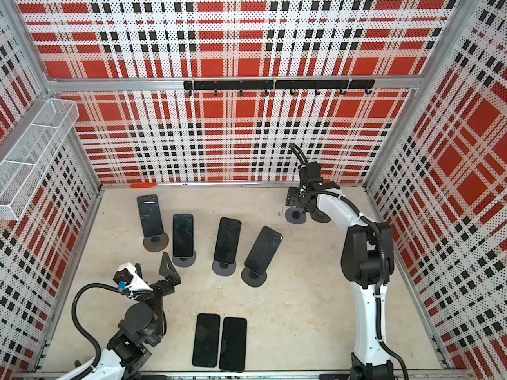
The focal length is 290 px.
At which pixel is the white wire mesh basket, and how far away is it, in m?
(3, 193), 0.695 m
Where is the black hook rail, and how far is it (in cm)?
(214, 85), 89.0 cm
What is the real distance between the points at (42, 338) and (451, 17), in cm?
150.1
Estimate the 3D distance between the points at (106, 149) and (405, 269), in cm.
121.0
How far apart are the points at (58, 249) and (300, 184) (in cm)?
84.2
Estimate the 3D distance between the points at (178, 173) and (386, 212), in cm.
88.2
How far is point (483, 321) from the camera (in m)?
0.733
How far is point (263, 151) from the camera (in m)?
1.169
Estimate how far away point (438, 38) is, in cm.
83.0
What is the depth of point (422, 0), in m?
0.759
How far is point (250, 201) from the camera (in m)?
1.185
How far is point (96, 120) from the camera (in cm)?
103.2
